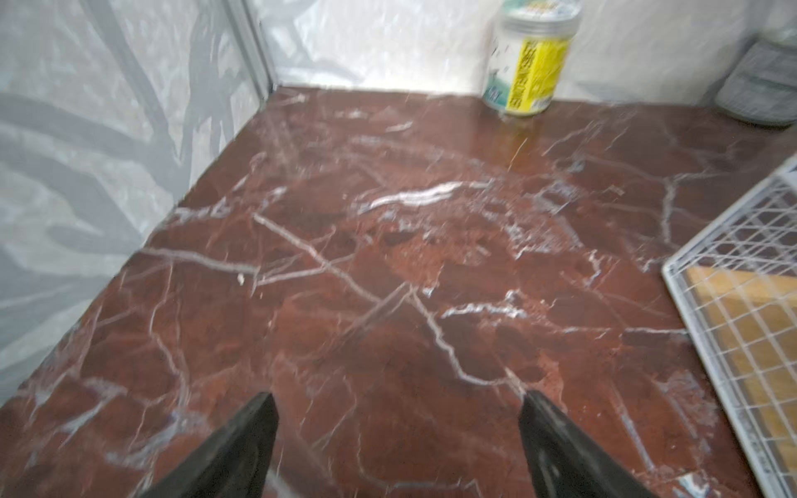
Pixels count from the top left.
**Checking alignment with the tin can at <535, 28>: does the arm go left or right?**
right

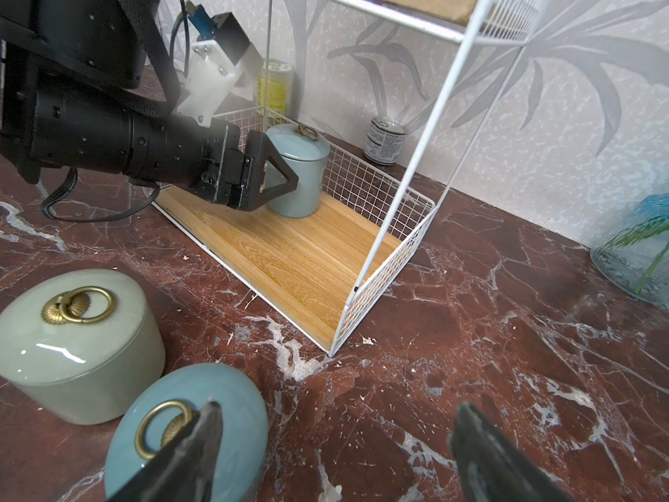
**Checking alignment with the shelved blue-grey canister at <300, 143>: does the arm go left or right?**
left

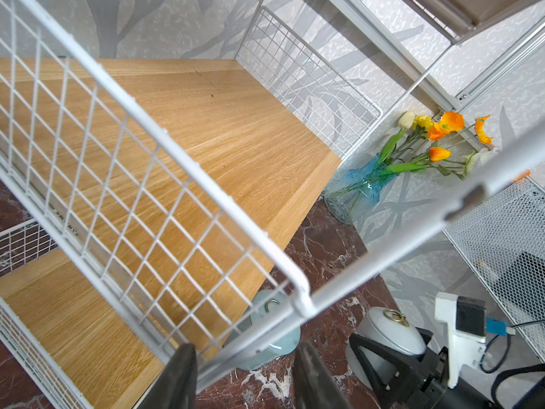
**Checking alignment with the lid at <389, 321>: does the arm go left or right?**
right

